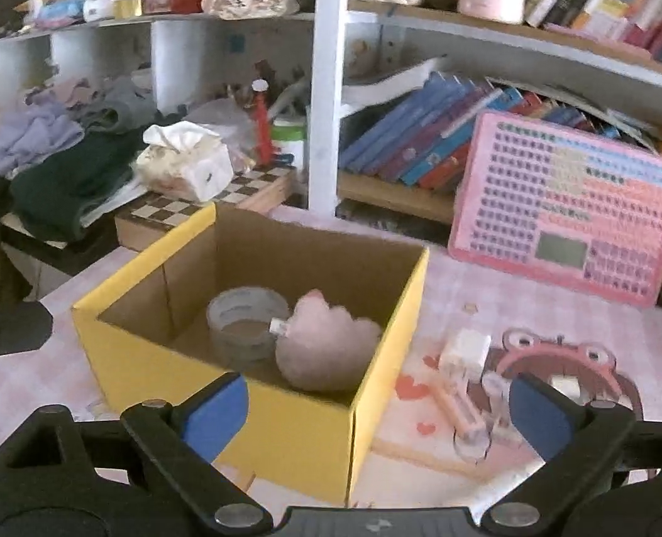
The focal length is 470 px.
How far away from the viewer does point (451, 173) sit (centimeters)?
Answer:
70.6 cm
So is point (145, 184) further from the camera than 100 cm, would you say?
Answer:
No
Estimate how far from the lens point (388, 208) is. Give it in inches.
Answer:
30.2 in
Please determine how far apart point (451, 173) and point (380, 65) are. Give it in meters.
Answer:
0.298 m
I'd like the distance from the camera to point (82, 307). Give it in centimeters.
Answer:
33.5 cm
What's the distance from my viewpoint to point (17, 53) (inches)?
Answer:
44.1 in
